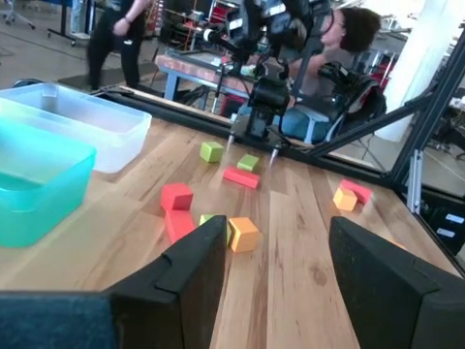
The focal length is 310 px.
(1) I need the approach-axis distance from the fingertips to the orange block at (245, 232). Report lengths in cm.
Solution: 22.8 centimeters
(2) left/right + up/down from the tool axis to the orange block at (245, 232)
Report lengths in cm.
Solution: left 2.2 centimeters and down 13.1 centimeters
